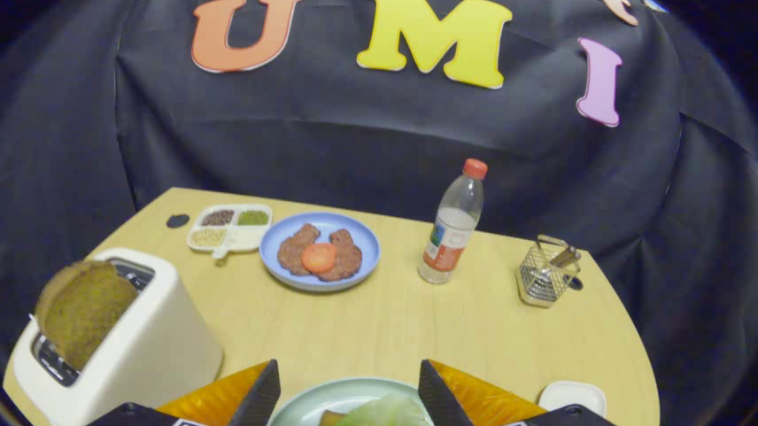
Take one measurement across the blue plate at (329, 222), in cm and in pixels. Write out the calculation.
Real span ≈ 20.6 cm
Edges: (260, 252), (380, 252)
Apparent span = 380 - 260 = 120 px
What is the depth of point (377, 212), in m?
0.78
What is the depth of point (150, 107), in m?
0.56
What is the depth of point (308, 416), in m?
0.24
